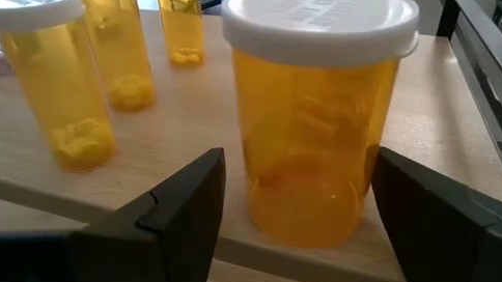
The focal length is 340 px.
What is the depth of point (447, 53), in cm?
21.4
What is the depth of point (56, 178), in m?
0.122
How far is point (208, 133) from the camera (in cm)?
14.3
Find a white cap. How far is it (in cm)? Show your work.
Position in the image: (307, 23)
Edges: (222, 19), (416, 26)
Size in pixels = √((416 − 222)² + (26 − 19)²) = 194 px
Actual size ≈ 3.9 cm
Distance from the camera = focal length × actual size ÷ size in pixels = 340 × 3.9 ÷ 194 = 6.8 cm
